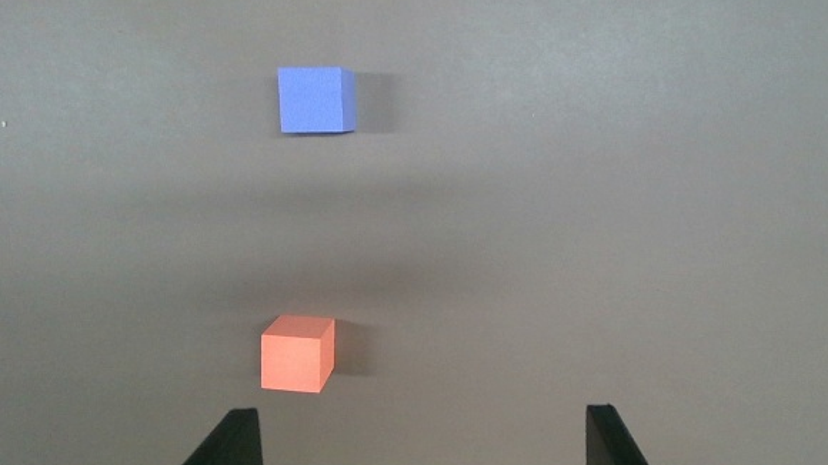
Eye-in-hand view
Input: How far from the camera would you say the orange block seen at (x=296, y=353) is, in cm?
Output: 56.5 centimeters
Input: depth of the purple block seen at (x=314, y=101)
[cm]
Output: 51.6 centimeters
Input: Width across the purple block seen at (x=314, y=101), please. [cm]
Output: 7.4 centimeters
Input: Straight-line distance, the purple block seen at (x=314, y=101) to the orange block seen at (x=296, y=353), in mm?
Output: 254 millimeters
